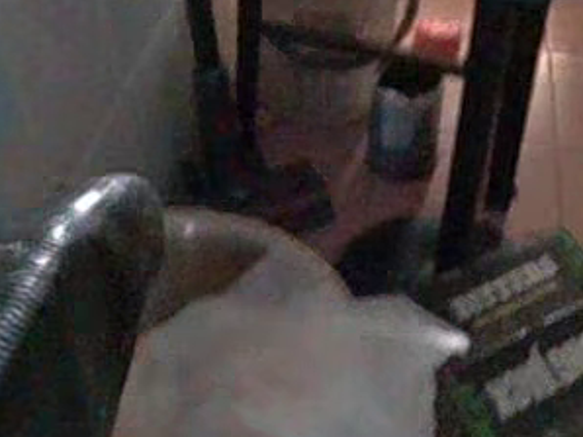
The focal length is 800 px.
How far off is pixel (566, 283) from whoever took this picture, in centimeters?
79.1cm.
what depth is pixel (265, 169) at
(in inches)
40.7in.
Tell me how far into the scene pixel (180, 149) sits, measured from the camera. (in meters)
1.020m.
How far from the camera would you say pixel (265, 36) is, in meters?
0.974m.
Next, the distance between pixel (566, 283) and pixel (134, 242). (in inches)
29.9in.
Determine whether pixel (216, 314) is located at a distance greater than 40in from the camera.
No.
